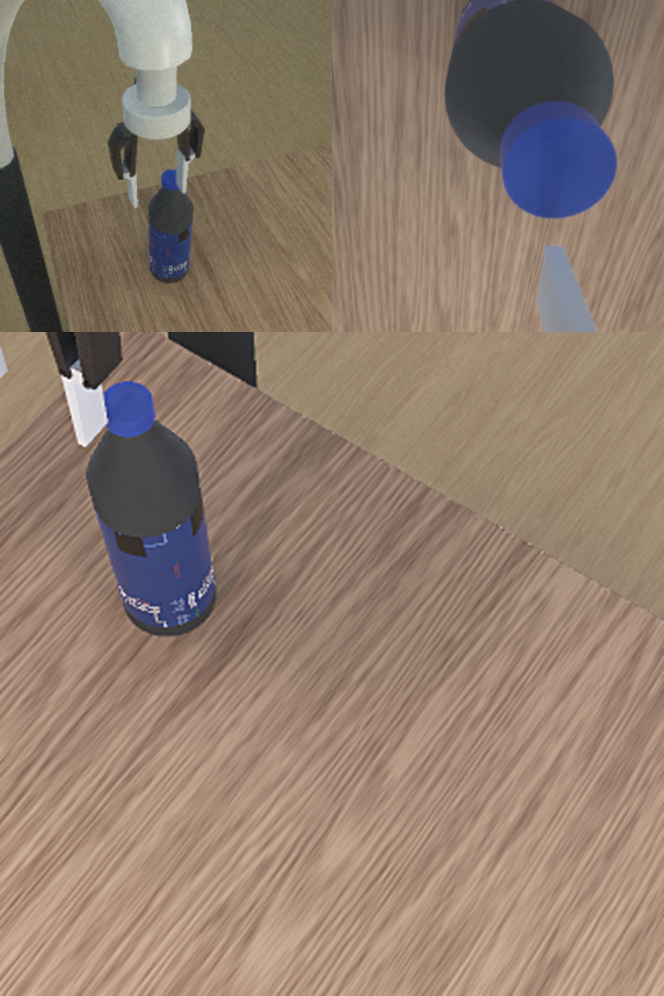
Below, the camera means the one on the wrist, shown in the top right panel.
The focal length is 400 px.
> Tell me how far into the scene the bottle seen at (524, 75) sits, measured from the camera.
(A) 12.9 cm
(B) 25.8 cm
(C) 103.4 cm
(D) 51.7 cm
A
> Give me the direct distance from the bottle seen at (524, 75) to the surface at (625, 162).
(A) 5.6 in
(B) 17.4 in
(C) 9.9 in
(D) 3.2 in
C
